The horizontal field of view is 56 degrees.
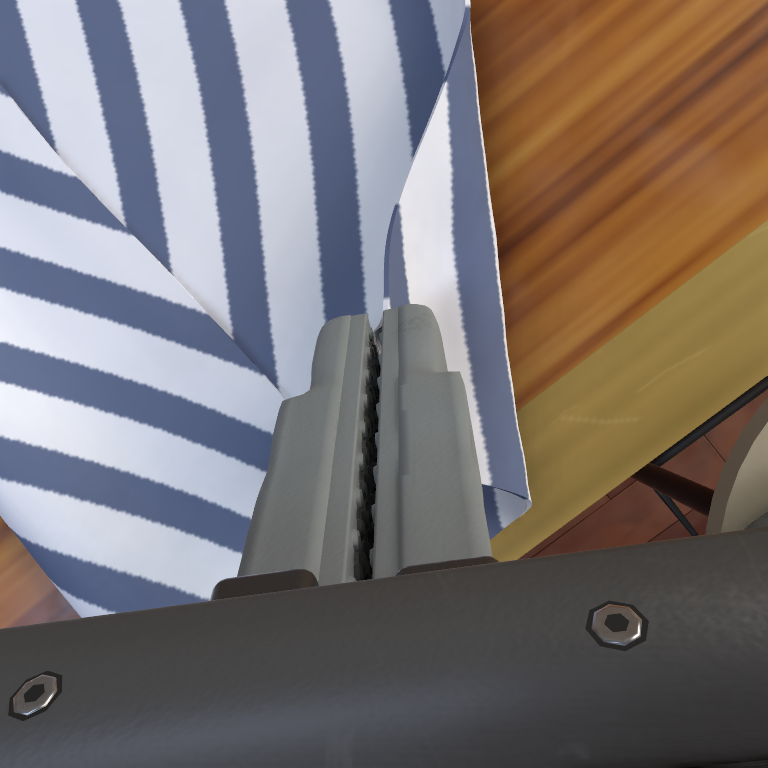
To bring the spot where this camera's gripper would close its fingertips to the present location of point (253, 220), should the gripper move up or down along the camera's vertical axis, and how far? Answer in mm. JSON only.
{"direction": "up", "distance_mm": 35}

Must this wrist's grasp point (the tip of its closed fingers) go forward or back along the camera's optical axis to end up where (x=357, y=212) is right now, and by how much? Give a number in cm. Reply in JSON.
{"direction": "forward", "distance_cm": 2.9}

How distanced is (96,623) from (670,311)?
0.491ft

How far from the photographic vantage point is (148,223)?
18.8cm

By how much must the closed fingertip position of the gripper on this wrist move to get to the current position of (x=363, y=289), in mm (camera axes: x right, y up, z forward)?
(-5, 17, 30)

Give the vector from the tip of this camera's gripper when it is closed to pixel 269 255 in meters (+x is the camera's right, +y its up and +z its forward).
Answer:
(-0.030, 0.026, 0.032)

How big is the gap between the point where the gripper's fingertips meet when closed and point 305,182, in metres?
0.058

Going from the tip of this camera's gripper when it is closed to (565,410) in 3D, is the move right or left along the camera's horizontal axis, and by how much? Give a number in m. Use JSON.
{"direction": "right", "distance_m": 0.045}

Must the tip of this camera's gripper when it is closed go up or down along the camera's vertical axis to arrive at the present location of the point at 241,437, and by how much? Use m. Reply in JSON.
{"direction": "down", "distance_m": 0.021}

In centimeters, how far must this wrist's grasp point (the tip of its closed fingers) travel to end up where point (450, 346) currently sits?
1.9

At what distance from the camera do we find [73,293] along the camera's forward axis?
19.0 centimetres

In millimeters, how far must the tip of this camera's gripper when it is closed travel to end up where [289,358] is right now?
41

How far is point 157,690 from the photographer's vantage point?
0.200 feet

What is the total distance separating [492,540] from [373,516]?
3.65 inches

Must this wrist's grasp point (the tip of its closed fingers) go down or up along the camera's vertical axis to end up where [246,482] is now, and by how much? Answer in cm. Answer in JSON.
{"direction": "down", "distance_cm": 3.3}

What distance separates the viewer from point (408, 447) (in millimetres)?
104

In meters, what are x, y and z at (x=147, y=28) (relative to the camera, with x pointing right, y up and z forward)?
(-0.061, 0.092, 0.186)

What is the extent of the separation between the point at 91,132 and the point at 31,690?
162 mm

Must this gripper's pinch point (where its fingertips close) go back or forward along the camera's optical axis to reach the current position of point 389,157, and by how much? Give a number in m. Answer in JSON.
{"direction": "forward", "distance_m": 0.028}

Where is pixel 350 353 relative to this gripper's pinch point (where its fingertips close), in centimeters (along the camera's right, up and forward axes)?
(-0.6, -0.1, -1.9)
